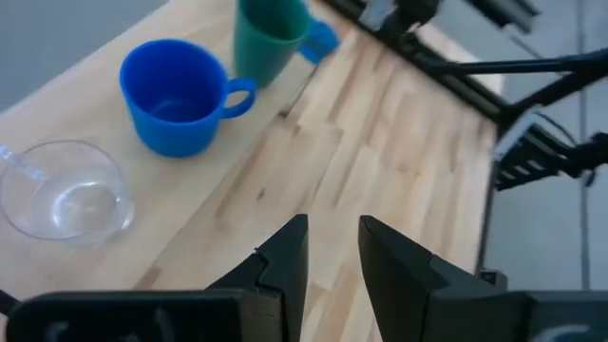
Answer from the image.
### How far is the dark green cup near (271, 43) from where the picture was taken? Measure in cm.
About 32.7 cm from the camera.

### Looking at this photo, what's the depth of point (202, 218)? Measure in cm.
It's roughly 48.7 cm from the lens.

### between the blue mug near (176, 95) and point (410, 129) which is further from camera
Looks like point (410, 129).

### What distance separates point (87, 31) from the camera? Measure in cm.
Point (87, 31) sits about 121.9 cm away.

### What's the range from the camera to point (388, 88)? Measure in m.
I'd estimate 0.727 m.

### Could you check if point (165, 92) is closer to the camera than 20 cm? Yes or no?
no

